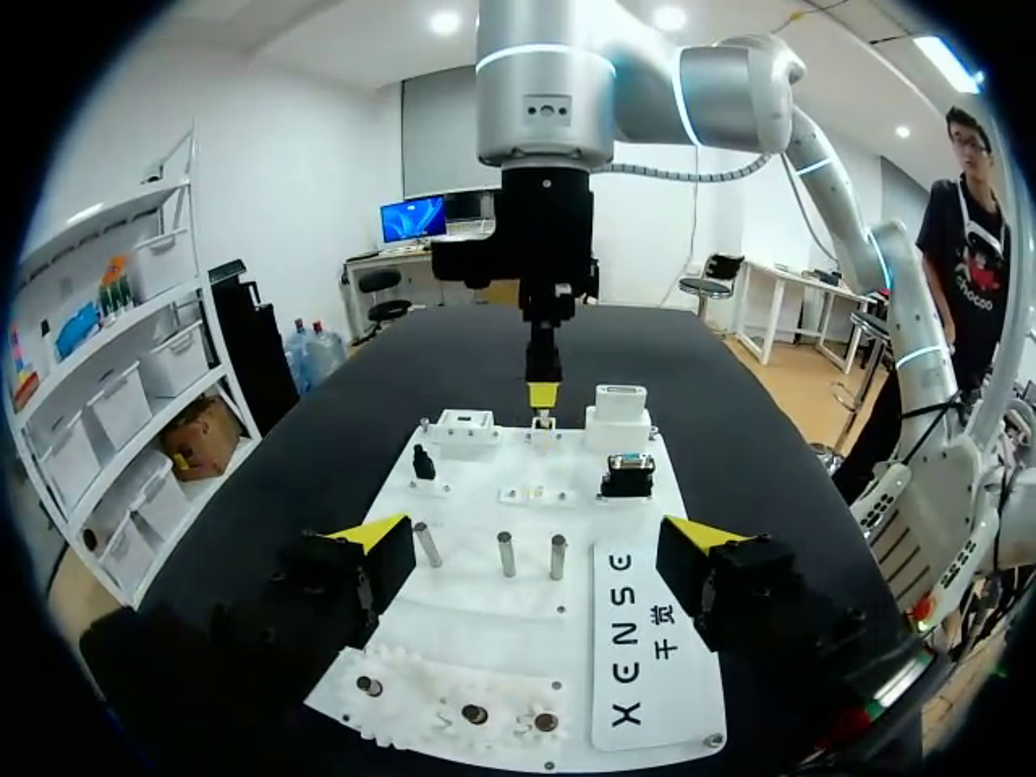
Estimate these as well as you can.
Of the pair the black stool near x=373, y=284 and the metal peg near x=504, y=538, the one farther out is the black stool.
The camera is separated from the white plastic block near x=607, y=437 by 0.306 m.
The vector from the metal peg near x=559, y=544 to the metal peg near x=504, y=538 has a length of 0.031 m.
